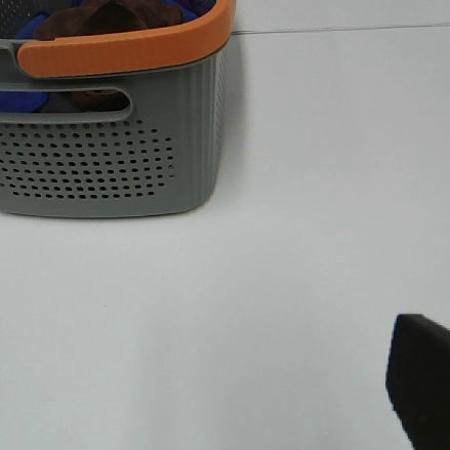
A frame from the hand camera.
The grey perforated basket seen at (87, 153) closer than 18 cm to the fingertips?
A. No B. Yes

A

